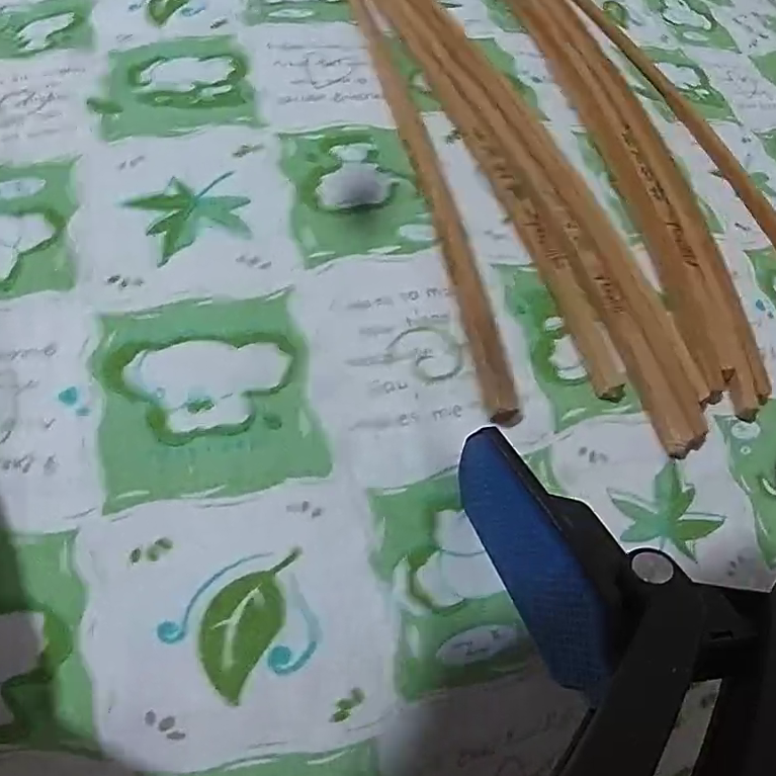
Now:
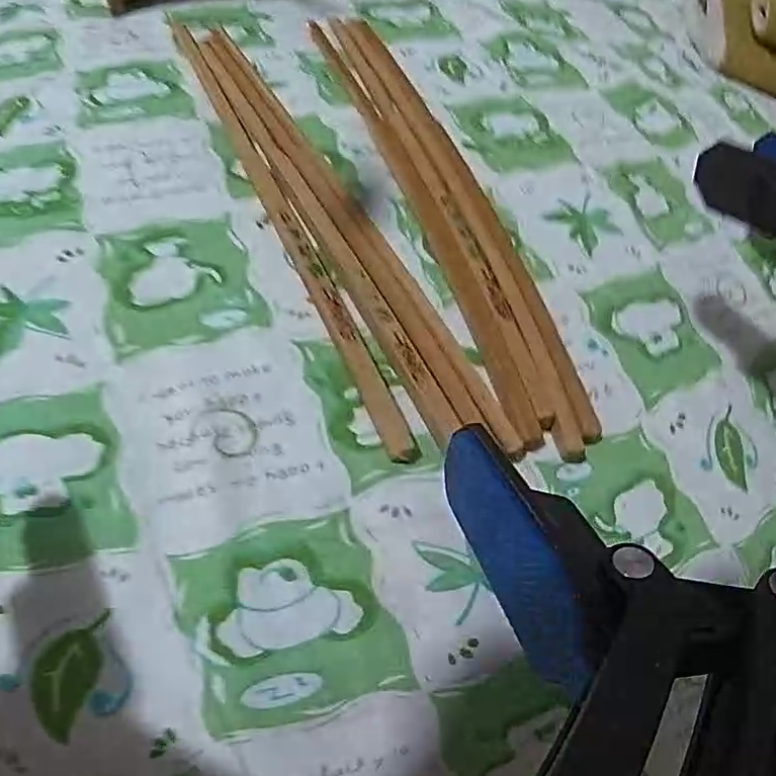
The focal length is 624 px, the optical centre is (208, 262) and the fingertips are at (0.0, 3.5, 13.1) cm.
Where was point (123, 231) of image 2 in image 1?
[306, 130]
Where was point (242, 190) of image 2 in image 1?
[426, 103]
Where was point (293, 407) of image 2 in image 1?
[496, 332]
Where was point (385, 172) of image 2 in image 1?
[566, 104]
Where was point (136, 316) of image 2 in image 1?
[325, 219]
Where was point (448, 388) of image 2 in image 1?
[646, 327]
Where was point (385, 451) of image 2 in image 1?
[592, 386]
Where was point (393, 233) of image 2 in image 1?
[579, 164]
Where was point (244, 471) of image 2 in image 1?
[448, 399]
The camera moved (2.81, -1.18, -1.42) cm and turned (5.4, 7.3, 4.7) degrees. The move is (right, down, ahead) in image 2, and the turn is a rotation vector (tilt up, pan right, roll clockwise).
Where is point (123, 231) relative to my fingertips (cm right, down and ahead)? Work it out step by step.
In image 1: (306, 130)
Lens distortion: small
Without the rotation = (306, 130) rotated by (-5.4, -7.3, -4.7) degrees = (216, 187)
Shift in x = 216 − 123 = 93 px
Pixels from centre = 216 − 208 = 8 px
Depth = (focal length × move right − pixels from centre × move ahead) / shift = (624 × 2.81 − 8 × (-1.42)) / 93 = (1753.44 − (-11.36)) / 93 = 1764.8 / 93 = 19.0 cm
Right of the camera = (x − centre x) × depth / focal length = (123 − 208) × 19.0 / 624 = -2.6 cm
Down from the camera = (y − centre y) × depth / focal length = (231 − 262) × 19.0 / 624 = -0.9 cm
Offset = (right, down, depth) − fingertips = (-2.6, -0.9, 19.0) − (0.0, 3.5, 13.1) = (-2.6, -4.4, 5.9) cm
Between the fingers? no
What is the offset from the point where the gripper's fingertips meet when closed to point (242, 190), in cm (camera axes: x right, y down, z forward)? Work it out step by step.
In image 1: (426, 103)
Lens distortion: too large to triangulate
Estimated depth ≈ 19.8 cm
Right of the camera = (x − centre x) × depth / focal length = (242 − 208) × 19.8 / 624 = 1.1 cm
Down from the camera = (y − centre y) × depth / focal length = (190 − 262) × 19.8 / 624 = -2.3 cm
Offset = (right, down, depth) − fingertips = (1.1, -2.3, 19.8) − (0.0, 3.5, 13.1) = (1.1, -5.8, 6.7) cm
Between the fingers? no
